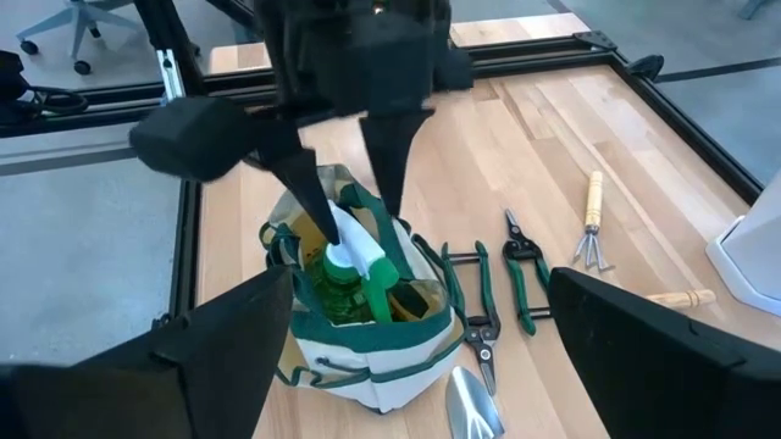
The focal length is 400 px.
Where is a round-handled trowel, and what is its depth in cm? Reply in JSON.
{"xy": [471, 400], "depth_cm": 37.3}
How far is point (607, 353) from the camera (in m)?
0.083
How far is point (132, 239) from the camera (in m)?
1.466
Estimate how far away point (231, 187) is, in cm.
53.1
